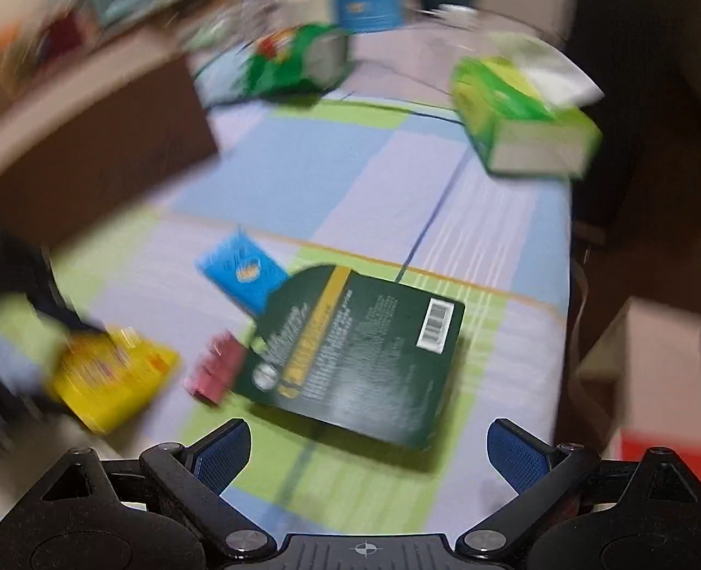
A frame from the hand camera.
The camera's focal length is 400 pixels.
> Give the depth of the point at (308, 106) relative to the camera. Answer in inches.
Estimated at 17.5in.
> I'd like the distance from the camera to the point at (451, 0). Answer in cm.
Roughly 60.7cm from the viewpoint.
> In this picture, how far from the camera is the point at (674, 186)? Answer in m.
Around 1.394m.
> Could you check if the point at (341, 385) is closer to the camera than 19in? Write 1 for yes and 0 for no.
1
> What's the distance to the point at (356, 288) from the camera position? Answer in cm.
Around 24.7cm.
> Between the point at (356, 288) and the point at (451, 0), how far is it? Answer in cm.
Around 67.1cm.
